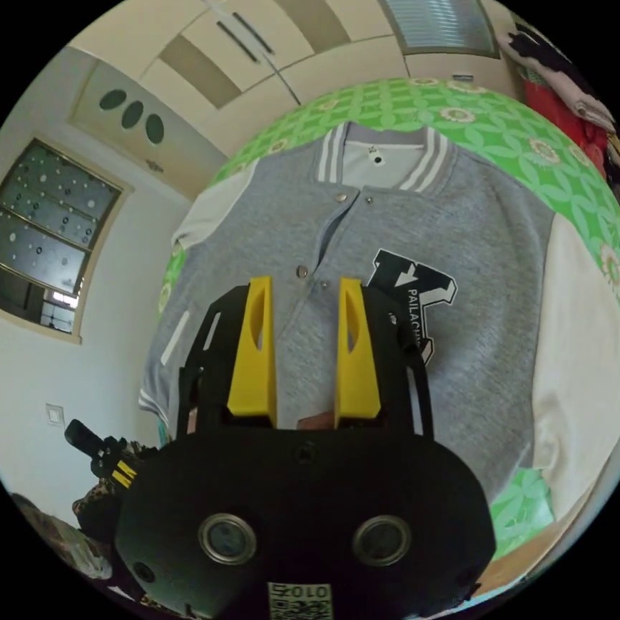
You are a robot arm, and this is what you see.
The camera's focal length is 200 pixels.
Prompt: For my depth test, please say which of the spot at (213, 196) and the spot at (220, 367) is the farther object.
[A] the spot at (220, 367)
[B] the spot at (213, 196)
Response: [B] the spot at (213, 196)

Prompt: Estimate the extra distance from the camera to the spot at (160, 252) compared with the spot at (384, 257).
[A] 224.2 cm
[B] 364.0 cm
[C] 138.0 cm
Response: [C] 138.0 cm

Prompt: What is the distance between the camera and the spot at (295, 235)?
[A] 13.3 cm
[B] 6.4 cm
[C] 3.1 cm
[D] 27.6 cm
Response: [D] 27.6 cm

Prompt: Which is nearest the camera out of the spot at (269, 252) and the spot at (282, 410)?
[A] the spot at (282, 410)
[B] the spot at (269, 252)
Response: [A] the spot at (282, 410)

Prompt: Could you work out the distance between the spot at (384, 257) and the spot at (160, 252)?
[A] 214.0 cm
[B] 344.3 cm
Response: [A] 214.0 cm

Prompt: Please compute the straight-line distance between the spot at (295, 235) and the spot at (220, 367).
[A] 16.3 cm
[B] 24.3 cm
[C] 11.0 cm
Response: [B] 24.3 cm

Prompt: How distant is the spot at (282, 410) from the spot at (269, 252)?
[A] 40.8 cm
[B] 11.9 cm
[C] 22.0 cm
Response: [C] 22.0 cm

